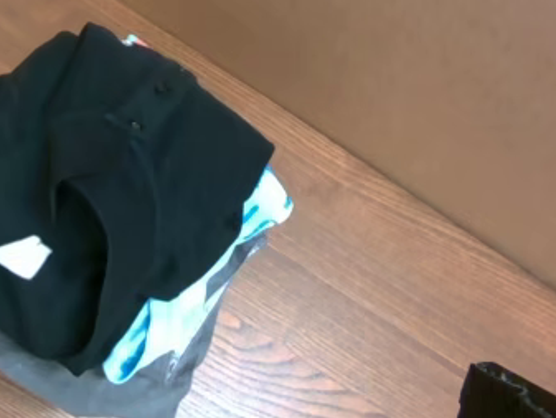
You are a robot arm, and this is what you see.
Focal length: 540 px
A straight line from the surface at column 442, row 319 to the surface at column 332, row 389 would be 16.7 centimetres long.
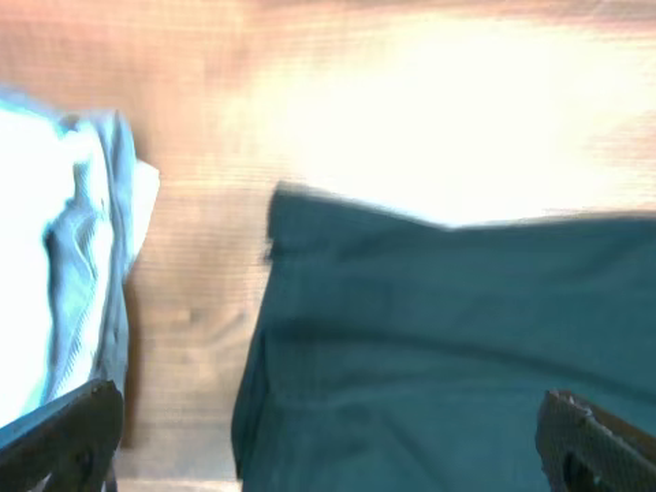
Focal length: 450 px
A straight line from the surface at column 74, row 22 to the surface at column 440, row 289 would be 34.8 centimetres long.
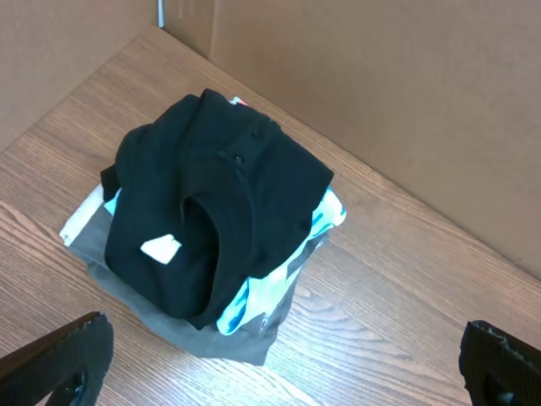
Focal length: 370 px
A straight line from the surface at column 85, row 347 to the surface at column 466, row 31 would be 45.5 centimetres long.
